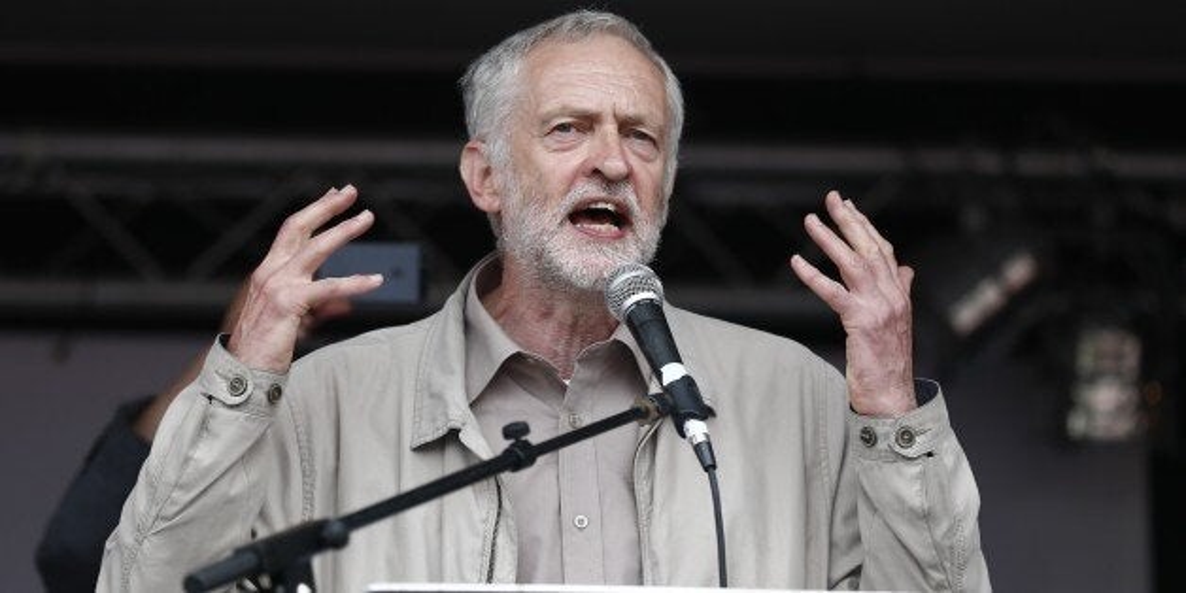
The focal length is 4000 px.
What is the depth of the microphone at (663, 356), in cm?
500.4
